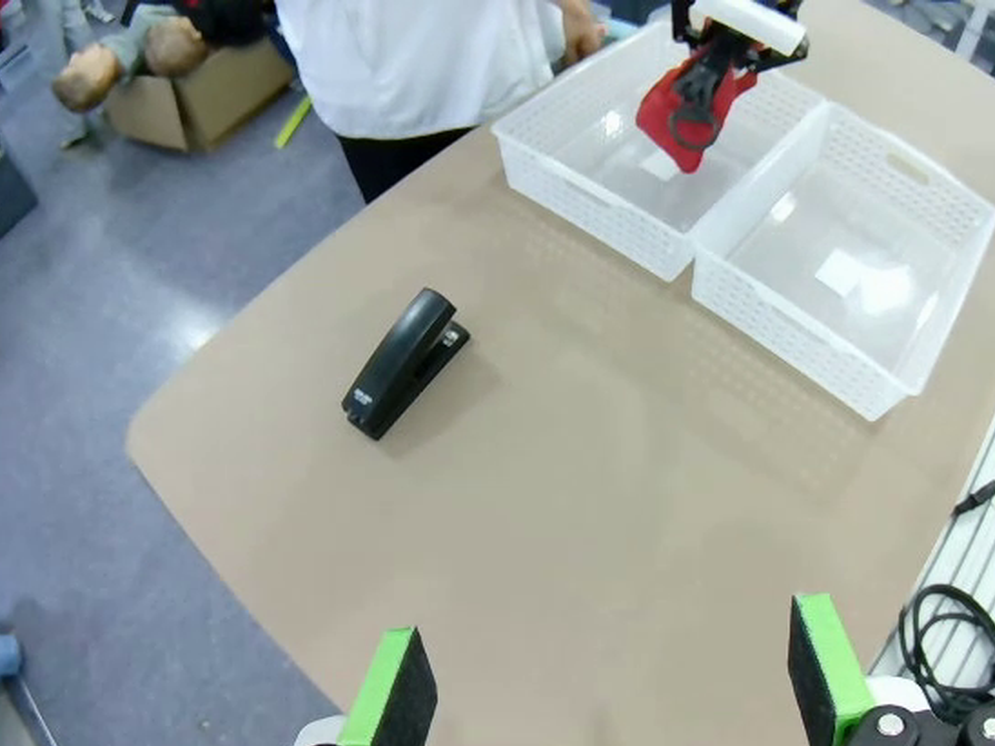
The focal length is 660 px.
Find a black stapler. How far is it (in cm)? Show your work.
Pixel: (423, 336)
Edge pixels: (353, 421), (452, 306)
Size in pixels = √((452 - 353)² + (421 - 306)²) = 152 px
True size ≈ 11.6 cm
Depth = focal length · true size / size in pixels = 660 · 11.6 / 152 = 50.4 cm
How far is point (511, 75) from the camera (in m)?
0.734
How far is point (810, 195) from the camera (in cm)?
61.5
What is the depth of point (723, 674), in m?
0.434
